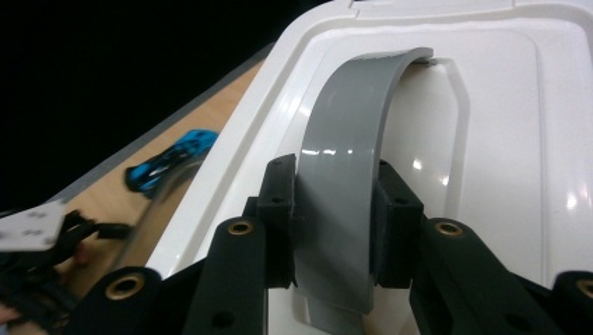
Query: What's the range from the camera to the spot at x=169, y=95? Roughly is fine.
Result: 1215mm
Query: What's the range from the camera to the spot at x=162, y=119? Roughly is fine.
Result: 1224mm
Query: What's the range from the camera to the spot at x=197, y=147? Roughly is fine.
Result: 457mm
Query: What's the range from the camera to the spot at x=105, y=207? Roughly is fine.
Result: 452mm
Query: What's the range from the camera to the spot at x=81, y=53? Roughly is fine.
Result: 913mm
